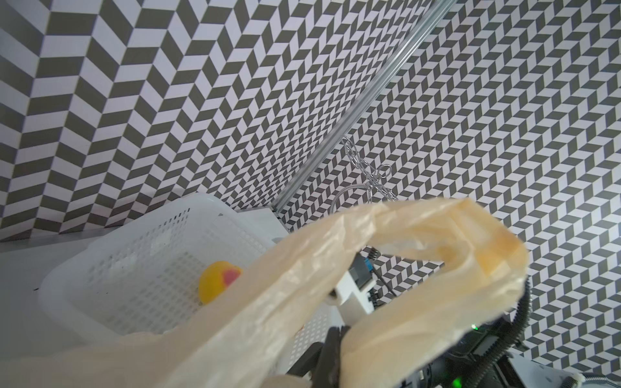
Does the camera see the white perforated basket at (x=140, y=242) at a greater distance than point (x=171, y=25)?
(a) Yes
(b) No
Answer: a
